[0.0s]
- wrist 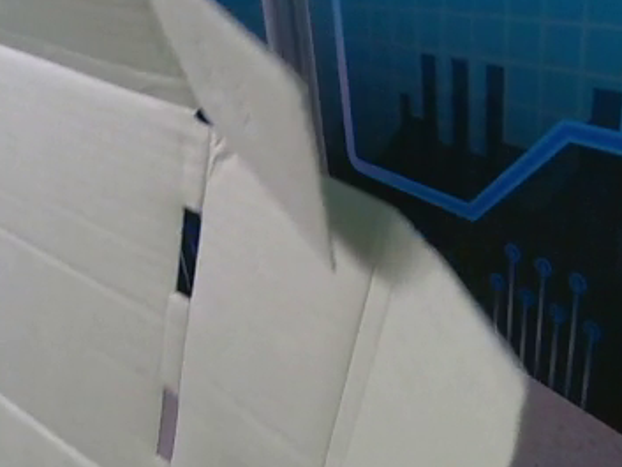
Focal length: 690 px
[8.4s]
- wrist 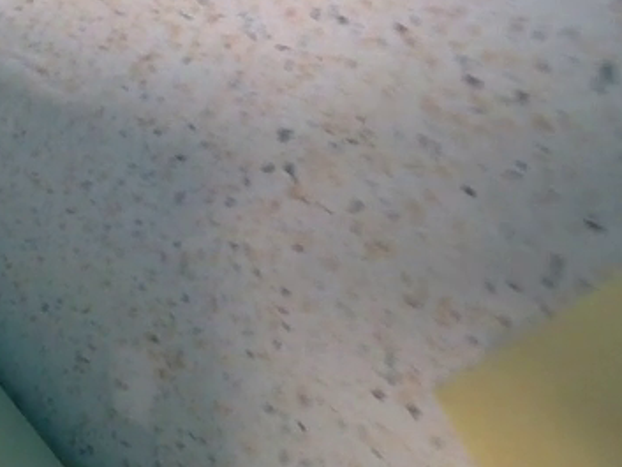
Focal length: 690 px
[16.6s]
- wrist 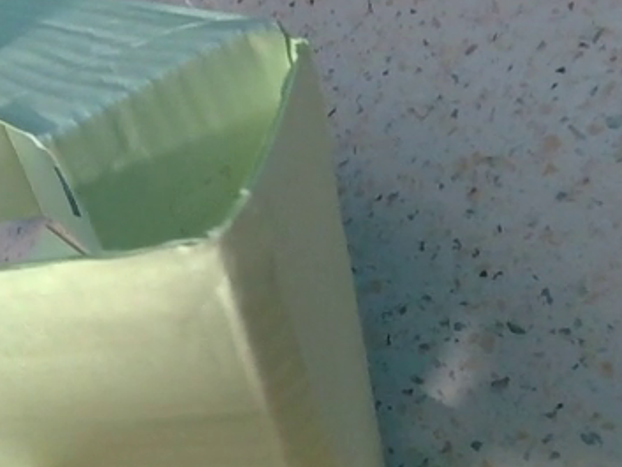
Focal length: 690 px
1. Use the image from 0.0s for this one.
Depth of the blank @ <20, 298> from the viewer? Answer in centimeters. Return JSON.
{"estimate_cm": 17.1}
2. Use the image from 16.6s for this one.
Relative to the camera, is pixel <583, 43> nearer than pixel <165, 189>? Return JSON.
{"estimate": false}
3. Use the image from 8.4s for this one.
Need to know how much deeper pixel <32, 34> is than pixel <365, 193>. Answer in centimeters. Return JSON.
{"estimate_cm": 10.9}
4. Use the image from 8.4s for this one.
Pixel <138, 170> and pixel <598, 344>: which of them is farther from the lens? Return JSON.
{"estimate": "pixel <138, 170>"}
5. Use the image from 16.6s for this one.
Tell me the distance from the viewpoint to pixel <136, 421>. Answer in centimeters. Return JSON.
{"estimate_cm": 7.3}
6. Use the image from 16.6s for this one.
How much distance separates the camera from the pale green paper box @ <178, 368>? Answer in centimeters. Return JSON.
{"estimate_cm": 6.8}
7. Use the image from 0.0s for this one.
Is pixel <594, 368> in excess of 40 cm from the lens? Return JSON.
{"estimate": true}
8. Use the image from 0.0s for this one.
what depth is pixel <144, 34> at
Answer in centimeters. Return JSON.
{"estimate_cm": 11.7}
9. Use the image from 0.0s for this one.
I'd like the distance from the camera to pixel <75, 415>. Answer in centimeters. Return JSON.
{"estimate_cm": 17.0}
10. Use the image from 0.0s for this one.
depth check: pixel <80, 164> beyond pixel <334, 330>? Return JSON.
{"estimate": true}
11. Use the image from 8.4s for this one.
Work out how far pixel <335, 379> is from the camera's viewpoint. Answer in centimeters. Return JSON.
{"estimate_cm": 14.9}
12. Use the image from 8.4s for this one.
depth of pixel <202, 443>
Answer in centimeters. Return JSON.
{"estimate_cm": 16.9}
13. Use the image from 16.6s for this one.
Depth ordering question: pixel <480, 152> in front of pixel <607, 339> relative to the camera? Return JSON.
{"estimate": false}
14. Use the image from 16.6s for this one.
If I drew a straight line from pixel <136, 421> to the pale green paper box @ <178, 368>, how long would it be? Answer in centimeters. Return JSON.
{"estimate_cm": 1.1}
